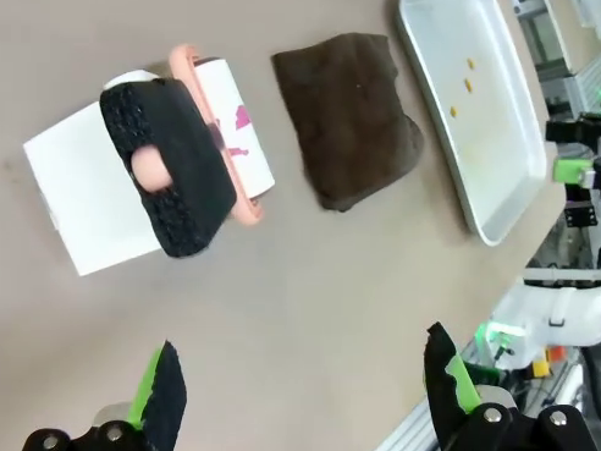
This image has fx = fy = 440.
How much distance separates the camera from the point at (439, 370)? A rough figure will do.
Looking through the camera, the point at (439, 370) is about 0.11 meters away.

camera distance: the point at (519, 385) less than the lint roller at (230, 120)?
No

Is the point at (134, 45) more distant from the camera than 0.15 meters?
Yes

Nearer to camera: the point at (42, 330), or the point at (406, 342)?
Between the point at (42, 330) and the point at (406, 342), the one that comes first in depth is the point at (42, 330).

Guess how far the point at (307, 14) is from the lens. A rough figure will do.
The depth of the point at (307, 14) is 0.42 meters.

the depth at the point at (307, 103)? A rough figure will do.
The distance between the lens and the point at (307, 103) is 0.41 meters.

